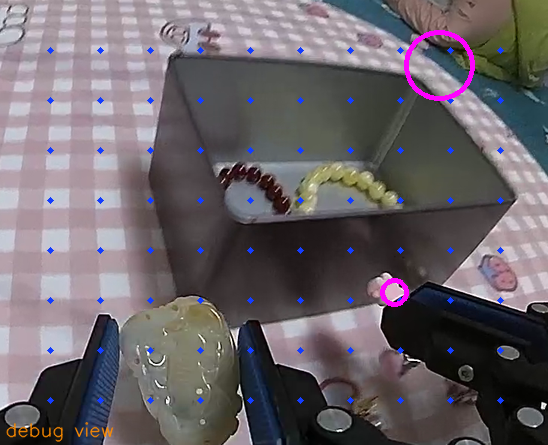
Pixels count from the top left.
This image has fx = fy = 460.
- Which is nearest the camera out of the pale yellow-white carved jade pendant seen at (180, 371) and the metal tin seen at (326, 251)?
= pale yellow-white carved jade pendant
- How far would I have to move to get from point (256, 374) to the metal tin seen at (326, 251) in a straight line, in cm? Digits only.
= 6.9
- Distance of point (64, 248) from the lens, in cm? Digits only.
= 17.9
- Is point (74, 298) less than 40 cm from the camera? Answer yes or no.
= Yes.
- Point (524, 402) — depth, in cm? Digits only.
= 9.5
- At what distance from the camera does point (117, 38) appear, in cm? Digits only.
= 30.4
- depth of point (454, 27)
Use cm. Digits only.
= 128.2
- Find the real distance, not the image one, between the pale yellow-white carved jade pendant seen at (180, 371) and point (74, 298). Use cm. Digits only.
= 8.0
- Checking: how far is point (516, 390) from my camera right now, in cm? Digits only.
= 9.8
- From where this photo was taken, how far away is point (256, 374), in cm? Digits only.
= 9.8
